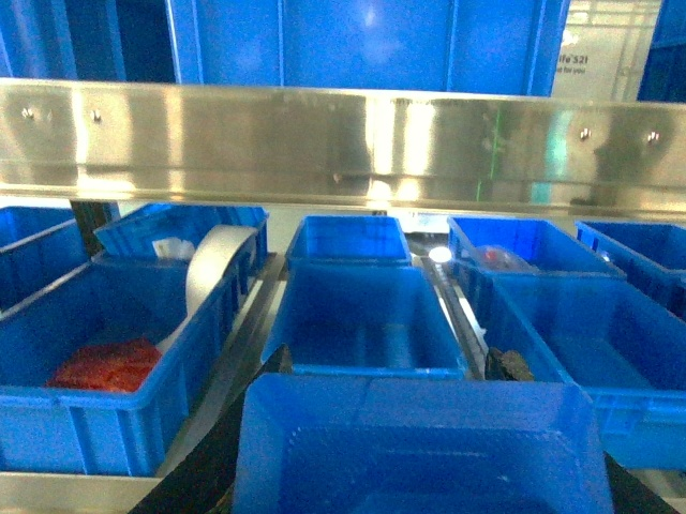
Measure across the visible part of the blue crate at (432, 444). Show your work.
True size ≈ 5.0 cm
Edges: (239, 444), (599, 444)
Size in the image = 599 - 239 = 360 px
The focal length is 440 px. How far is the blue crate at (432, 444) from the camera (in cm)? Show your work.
Depth = focal length · true size / size in the image = 440 · 5.0 / 360 = 6.1 cm
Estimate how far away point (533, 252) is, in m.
1.489
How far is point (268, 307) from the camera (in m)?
1.126
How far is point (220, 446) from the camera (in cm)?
6.7
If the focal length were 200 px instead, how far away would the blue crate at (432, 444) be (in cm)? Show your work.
Depth = focal length · true size / size in the image = 200 · 5.0 / 360 = 2.8 cm
